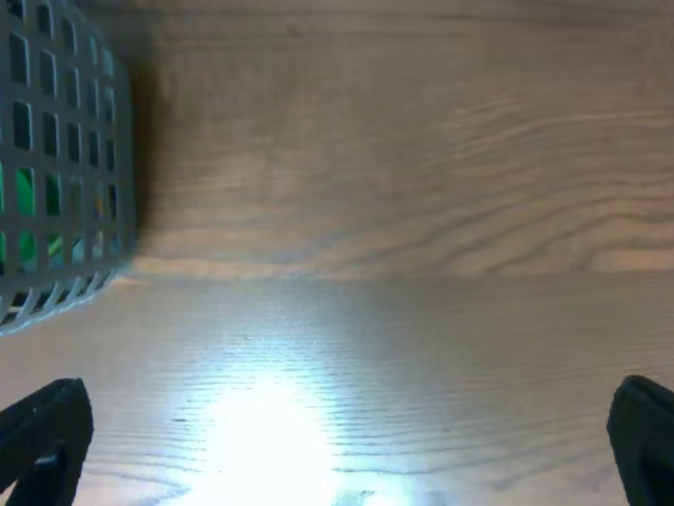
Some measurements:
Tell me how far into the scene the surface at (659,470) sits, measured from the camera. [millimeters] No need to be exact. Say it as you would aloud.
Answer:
Seventy-nine millimetres.
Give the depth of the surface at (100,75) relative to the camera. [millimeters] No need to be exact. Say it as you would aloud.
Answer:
Three hundred fifty millimetres.
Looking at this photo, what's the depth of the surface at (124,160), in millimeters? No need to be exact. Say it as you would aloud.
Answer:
Three hundred eighty-three millimetres.
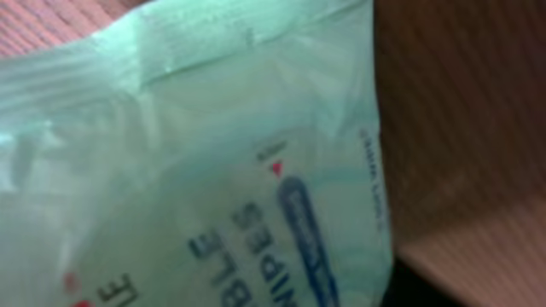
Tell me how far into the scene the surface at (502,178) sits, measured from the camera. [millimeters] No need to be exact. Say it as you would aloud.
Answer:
Eighty-eight millimetres.
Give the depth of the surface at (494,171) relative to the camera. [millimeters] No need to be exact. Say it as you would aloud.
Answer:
Eighty-seven millimetres.
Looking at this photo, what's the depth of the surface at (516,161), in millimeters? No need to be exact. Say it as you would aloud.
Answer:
Eighty-five millimetres.
